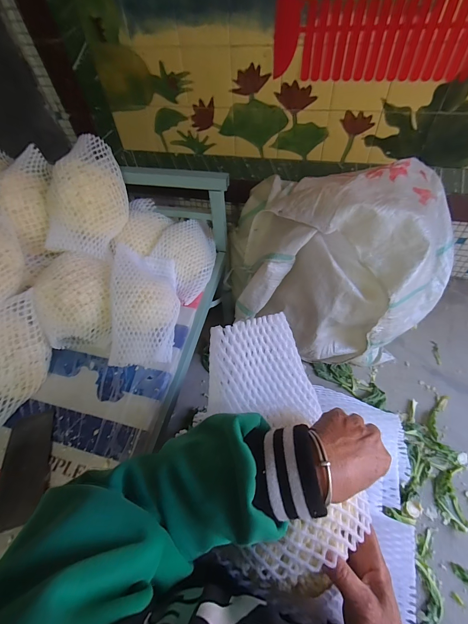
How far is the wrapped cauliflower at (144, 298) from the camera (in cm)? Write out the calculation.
Edge pixels: (123, 243), (120, 367)
Actual span ≈ 27.1 cm
Span in the image = √((123 − 120)² + (367 − 243)²) = 124 px
Focal length ≈ 290 px
Depth = focal length × actual span / span in the image = 290 × 27.1 / 124 = 63.4 cm
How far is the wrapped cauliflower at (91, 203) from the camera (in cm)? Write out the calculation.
Edge pixels: (87, 134), (87, 254)
Actual span ≈ 27.5 cm
Span in the image = 254 − 134 = 120 px
Depth = focal length × actual span / span in the image = 290 × 27.5 / 120 = 66.5 cm
